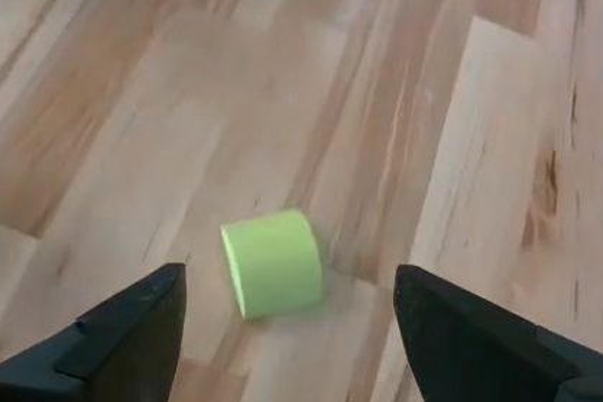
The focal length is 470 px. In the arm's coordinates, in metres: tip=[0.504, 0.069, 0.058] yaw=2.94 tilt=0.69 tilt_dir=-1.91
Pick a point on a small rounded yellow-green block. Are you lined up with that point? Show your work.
Small rounded yellow-green block: pixel (271, 263)
Spot straight below the gripper: (268, 315)
Offset right in the picture ≈ 0.001 m
Offset up in the picture ≈ 0.016 m
Picture right, in the arm's axes = (cos(yaw), sin(yaw)) = (cos(2.94), sin(2.94)) = (-0.980, 0.200)
Picture up, in the arm's axes = (-sin(yaw), cos(yaw)) = (-0.200, -0.980)
Move = offset right × picture right + offset up × picture up = 0.001 × (-0.980, 0.200) + 0.016 × (-0.200, -0.980) = (-0.004, -0.015) m
Target = tip + move = (0.504, 0.069) + (-0.004, -0.015) = (0.500, 0.054) m
Distance to move = √((-0.004)² + (-0.015)²) = 0.016 m
Lined up (within 0.02 m)? 0.016 < 0.02, so yes
